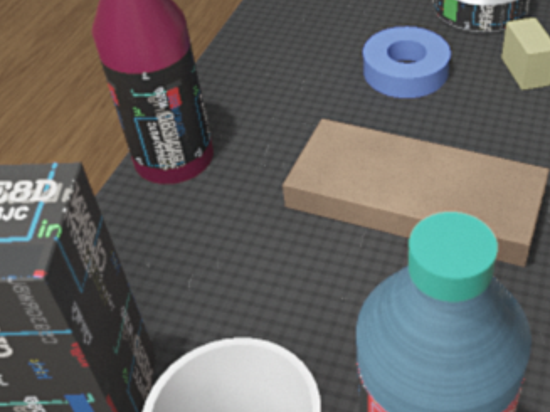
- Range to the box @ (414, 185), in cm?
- Roughly 48.8 cm
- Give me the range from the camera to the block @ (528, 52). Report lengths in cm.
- Roughly 55.3 cm
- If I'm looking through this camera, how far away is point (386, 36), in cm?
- Roughly 61.1 cm
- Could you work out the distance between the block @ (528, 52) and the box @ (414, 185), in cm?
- Roughly 15.7 cm
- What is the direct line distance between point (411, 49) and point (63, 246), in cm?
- Roughly 38.3 cm
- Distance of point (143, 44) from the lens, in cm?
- Roughly 46.2 cm
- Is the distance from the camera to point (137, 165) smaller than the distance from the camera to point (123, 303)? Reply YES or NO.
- NO
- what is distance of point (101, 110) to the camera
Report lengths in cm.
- Roughly 175.1 cm
